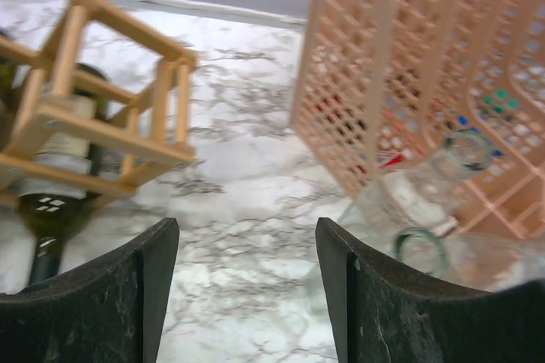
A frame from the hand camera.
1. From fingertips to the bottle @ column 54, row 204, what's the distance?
approximately 0.287 meters
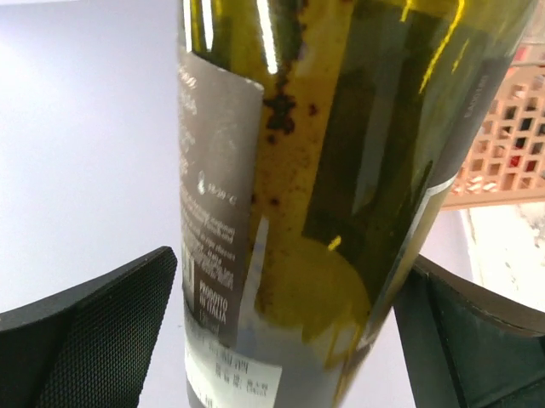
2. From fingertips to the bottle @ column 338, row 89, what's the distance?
approximately 0.097 meters
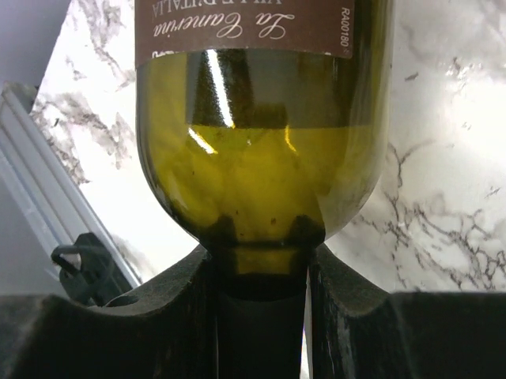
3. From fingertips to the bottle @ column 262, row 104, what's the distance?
approximately 0.077 meters
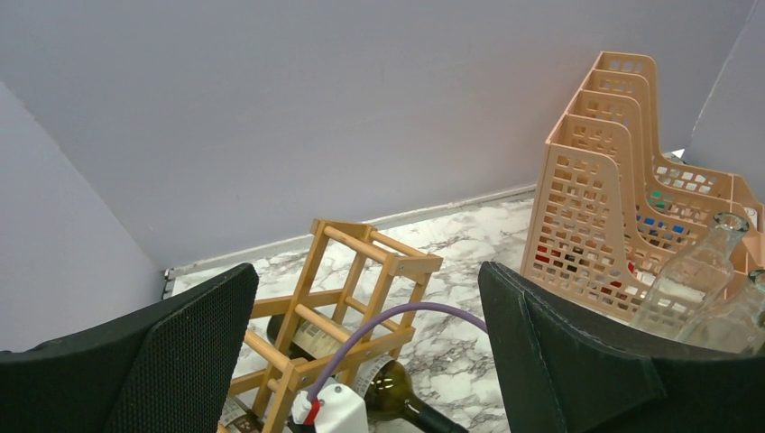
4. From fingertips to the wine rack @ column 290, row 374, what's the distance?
approximately 0.237 meters
